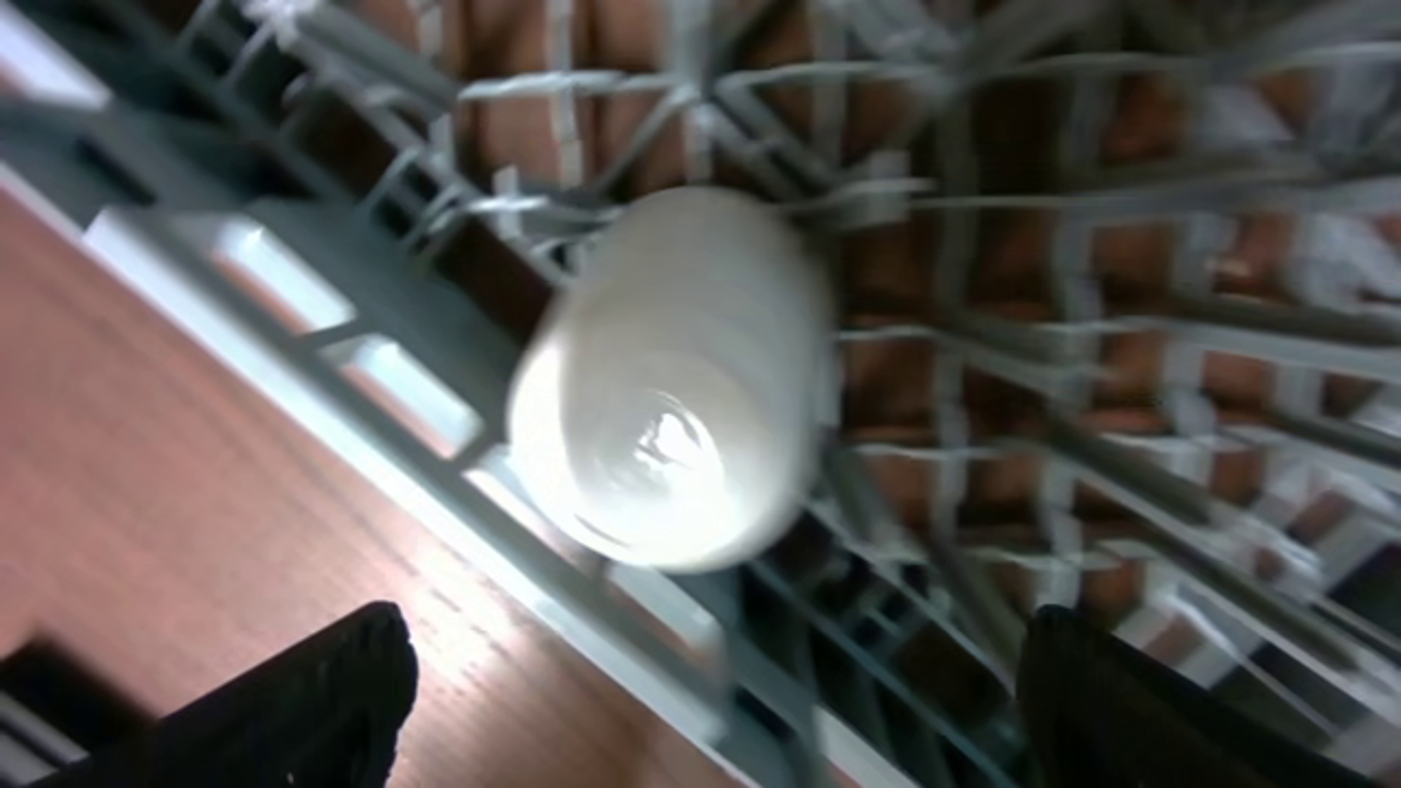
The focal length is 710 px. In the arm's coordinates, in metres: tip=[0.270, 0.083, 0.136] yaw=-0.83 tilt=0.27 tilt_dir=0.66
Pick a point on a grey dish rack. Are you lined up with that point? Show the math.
Grey dish rack: at (163, 112)
Where the gripper would land: (696, 524)
Offset right in the picture ≈ -0.135 m
Offset up in the picture ≈ 0.088 m
Picture right, in the arm's axes = (cos(yaw), sin(yaw)) = (cos(-0.83), sin(-0.83)) = (0.675, -0.738)
Picture up, in the arm's axes = (-sin(yaw), cos(yaw)) = (0.738, 0.675)
Move = offset right * picture right + offset up * picture up = -0.135 * (0.675, -0.738) + 0.088 * (0.738, 0.675) = (-0.026, 0.159) m
Target = tip + move = (0.270, 0.083) + (-0.026, 0.159) = (0.244, 0.242) m
Distance to move = sqrt((-0.026)^2 + 0.159^2) = 0.161 m
Lined up (within 0.02 m)? 0.161 >= 0.02, so no
